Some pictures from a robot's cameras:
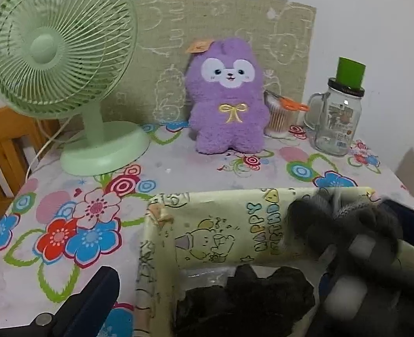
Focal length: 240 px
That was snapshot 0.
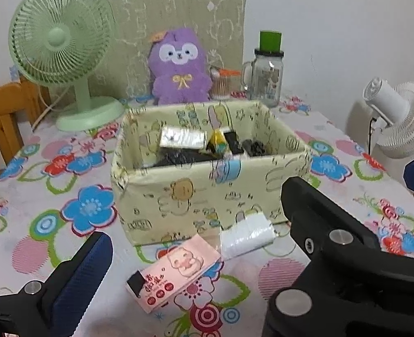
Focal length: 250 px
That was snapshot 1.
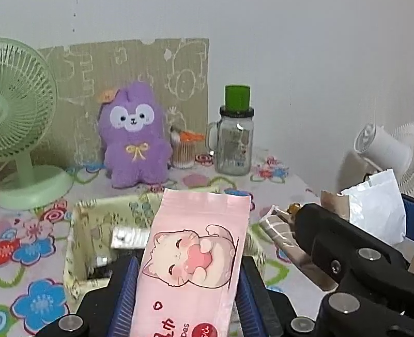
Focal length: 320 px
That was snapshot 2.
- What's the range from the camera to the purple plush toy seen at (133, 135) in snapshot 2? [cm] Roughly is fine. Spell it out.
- sixty-one centimetres
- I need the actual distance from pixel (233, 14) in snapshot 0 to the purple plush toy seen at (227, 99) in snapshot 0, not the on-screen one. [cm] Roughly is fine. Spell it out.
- nineteen centimetres
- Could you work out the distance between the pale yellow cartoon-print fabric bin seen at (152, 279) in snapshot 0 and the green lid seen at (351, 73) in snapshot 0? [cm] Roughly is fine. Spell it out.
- forty-two centimetres
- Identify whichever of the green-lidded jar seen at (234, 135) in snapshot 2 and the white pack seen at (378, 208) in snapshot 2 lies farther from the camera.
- the green-lidded jar
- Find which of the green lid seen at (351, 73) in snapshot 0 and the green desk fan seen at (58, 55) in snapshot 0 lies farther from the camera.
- the green lid
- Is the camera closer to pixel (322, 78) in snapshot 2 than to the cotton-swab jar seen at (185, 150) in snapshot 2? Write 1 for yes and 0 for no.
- 0
